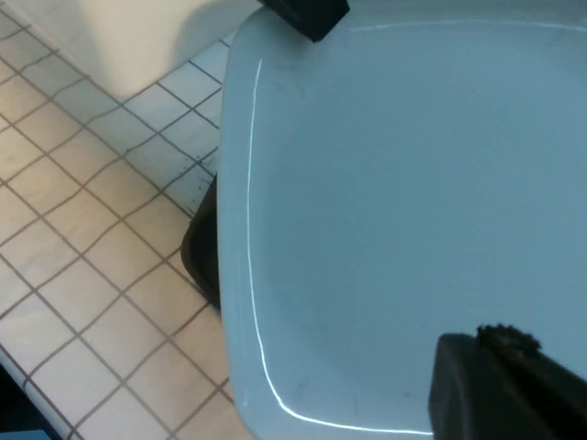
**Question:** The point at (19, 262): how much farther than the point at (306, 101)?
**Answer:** ~11.8cm

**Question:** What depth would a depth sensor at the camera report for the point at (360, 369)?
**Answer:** ~26.7cm

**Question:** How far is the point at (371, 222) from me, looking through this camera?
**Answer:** ~28.2cm

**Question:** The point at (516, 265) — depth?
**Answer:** ~28.0cm

